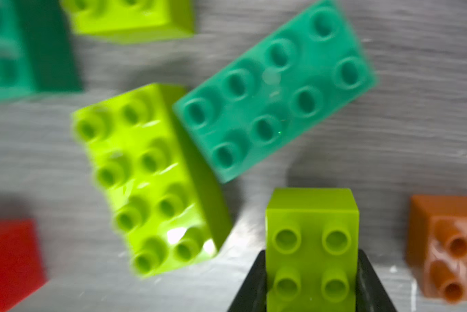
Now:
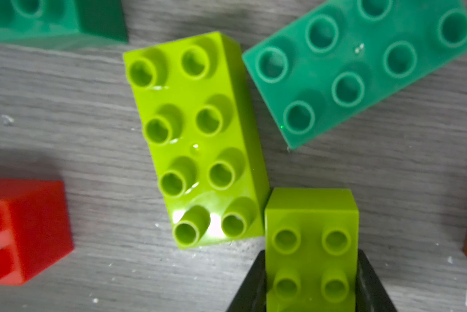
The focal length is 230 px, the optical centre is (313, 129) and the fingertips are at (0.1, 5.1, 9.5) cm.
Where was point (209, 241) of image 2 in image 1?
[166, 268]
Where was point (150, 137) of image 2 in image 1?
[101, 182]
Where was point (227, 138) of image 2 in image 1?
[170, 174]
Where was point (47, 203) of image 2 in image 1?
[19, 242]
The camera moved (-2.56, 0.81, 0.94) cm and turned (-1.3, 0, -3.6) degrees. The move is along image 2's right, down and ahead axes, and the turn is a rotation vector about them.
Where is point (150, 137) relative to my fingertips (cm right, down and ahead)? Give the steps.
Match in image 1: (101, 182)
Lens distortion: small
Without the rotation = (101, 182) rotated by (1.3, 0, 3.6) degrees = (99, 163)
Shift in x = 99 − 150 = -51 px
Pixels from centre = 99 − 313 = -214 px
Depth = (focal length × move right − pixels from centre × move ahead) ÷ shift = (230 × (-2.56) − (-214) × 0.94) ÷ (-51) = (-588.8 − (-201.16)) ÷ (-51) = -387.64 ÷ (-51) = 7.6 cm
Right of the camera = (x − centre x) × depth ÷ focal length = (150 − 313) × 7.6 ÷ 230 = -5.4 cm
Down from the camera = (y − centre y) × depth ÷ focal length = (137 − 129) × 7.6 ÷ 230 = 0.3 cm
From the fingertips = (right, down, depth) − fingertips = (-5.4, 0.3, 7.6) − (0.1, 5.1, 9.5) = (-5.5, -4.8, -1.9) cm
Between the fingers? no
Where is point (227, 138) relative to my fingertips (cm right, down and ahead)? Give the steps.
Match in image 1: (170, 174)
Lens distortion: small
Without the rotation = (170, 174) rotated by (1.3, 0, 3.6) degrees = (168, 160)
Shift in x = 168 − 227 = -59 px
Pixels from centre = 168 − 313 = -145 px
Depth = (focal length × move right − pixels from centre × move ahead) ÷ shift = (230 × (-2.56) − (-145) × 0.94) ÷ (-59) = (-588.8 − (-136.3)) ÷ (-59) = -452.5 ÷ (-59) = 7.7 cm
Right of the camera = (x − centre x) × depth ÷ focal length = (227 − 313) × 7.7 ÷ 230 = -2.9 cm
Down from the camera = (y − centre y) × depth ÷ focal length = (138 − 129) × 7.7 ÷ 230 = 0.3 cm
From the fingertips = (right, down, depth) − fingertips = (-2.9, 0.3, 7.7) − (0.1, 5.1, 9.5) = (-3.0, -4.8, -1.8) cm
Between the fingers? no
